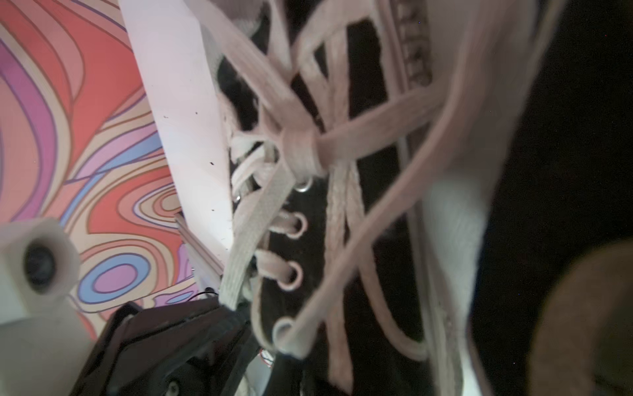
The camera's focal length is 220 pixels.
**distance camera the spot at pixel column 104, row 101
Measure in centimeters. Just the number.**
36.8

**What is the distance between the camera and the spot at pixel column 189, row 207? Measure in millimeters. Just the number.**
409

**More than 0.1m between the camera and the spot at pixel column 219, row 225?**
Yes.

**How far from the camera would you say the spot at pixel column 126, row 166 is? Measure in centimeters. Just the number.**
41.8

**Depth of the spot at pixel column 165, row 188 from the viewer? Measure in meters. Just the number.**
0.475

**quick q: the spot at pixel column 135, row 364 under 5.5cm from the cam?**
No.

